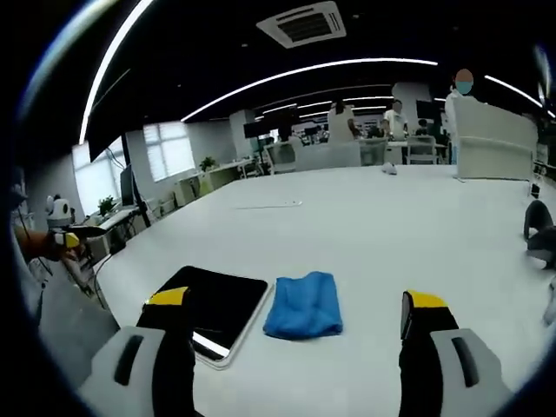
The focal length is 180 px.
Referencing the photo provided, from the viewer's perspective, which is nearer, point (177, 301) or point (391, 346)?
point (177, 301)

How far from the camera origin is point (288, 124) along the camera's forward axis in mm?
2456

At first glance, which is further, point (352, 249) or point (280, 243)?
point (280, 243)

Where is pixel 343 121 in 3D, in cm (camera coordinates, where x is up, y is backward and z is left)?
(119.3, -215.0, -71.4)

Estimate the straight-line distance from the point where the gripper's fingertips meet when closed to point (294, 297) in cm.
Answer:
11.6

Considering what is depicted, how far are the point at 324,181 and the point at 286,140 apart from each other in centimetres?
149.9

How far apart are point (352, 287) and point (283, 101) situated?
6478 millimetres

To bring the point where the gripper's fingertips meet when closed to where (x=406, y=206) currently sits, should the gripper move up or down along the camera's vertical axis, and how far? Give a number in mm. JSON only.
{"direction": "up", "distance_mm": 68}

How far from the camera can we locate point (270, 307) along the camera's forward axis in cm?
23.9

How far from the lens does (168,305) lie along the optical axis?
0.226ft

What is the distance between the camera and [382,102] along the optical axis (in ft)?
15.463

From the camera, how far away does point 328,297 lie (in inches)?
8.77

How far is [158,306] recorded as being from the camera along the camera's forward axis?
0.215 feet

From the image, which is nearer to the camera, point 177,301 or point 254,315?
point 177,301

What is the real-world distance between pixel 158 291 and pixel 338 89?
6037 millimetres

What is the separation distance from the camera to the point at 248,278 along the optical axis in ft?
0.986

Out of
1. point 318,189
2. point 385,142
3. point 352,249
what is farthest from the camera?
point 385,142

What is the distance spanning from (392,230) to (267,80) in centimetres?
465.5

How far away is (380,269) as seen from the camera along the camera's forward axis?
0.263 m

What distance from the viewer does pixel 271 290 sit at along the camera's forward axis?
269 millimetres

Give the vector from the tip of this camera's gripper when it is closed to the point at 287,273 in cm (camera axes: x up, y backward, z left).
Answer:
(-5.3, -17.8, 1.6)

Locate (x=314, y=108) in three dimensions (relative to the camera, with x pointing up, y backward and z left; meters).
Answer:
(3.358, -5.264, -0.818)

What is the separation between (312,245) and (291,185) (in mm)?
534

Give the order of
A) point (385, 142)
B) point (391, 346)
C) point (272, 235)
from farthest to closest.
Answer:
point (385, 142)
point (272, 235)
point (391, 346)

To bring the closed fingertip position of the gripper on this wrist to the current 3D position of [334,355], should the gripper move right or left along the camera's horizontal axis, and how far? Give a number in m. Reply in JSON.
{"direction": "right", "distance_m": 0.038}

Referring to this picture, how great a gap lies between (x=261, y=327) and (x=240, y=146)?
20.977 feet

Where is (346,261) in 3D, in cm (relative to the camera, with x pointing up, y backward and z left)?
(-8.9, -30.6, -10.0)
